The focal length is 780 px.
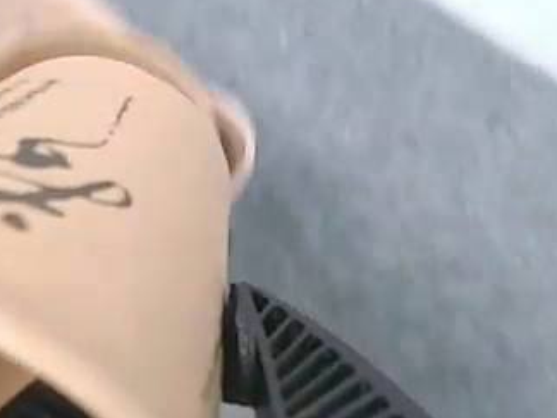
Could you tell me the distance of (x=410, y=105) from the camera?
0.445 meters

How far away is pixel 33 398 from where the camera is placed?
0.098m

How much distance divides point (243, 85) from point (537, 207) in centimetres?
17.9

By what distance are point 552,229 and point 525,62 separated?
0.354ft

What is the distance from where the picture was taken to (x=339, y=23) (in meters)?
0.453

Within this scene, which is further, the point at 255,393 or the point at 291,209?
the point at 291,209

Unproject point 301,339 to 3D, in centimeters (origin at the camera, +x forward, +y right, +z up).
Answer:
(11.5, 0.3, -1.9)

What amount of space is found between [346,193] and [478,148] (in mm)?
89

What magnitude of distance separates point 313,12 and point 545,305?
0.677 feet

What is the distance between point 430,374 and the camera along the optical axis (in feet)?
1.286

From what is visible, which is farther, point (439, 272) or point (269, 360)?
point (439, 272)

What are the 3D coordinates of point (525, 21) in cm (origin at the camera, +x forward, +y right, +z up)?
(47.7, 15.0, 11.4)

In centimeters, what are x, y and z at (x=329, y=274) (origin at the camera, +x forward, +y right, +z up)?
(39.6, 2.5, -3.3)

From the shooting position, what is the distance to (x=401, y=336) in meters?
0.395

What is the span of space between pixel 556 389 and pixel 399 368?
85 mm

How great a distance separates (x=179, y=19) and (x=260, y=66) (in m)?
0.051

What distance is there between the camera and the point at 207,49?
16.61 inches

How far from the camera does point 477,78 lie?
0.466 metres

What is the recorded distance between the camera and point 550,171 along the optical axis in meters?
0.457

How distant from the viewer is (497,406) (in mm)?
396

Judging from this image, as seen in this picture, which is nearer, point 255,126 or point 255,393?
point 255,393
